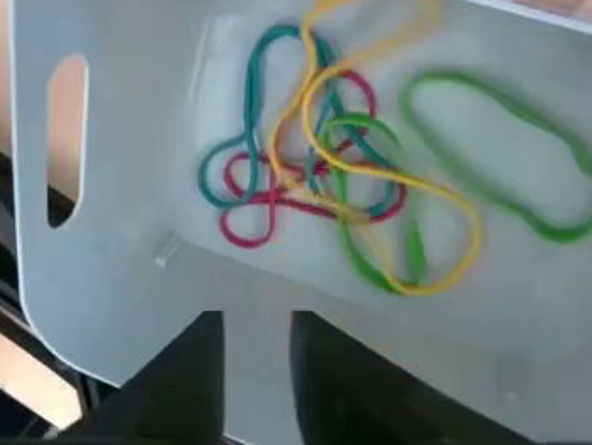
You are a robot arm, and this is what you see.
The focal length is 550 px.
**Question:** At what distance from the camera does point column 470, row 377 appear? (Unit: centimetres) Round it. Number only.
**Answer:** 22

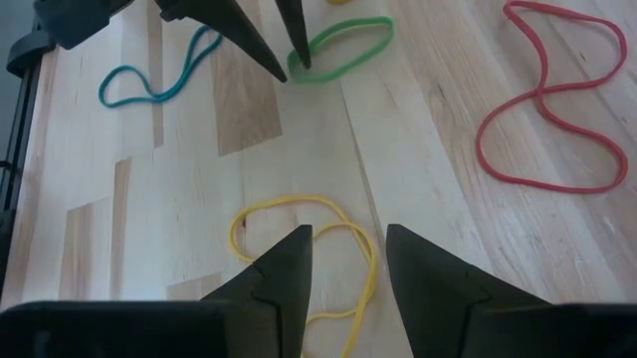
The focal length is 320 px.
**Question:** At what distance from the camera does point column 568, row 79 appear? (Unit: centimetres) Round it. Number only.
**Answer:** 16

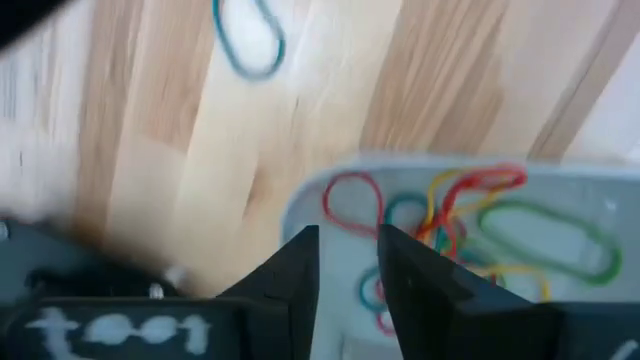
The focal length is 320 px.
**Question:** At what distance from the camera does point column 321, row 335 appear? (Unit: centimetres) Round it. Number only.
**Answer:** 20

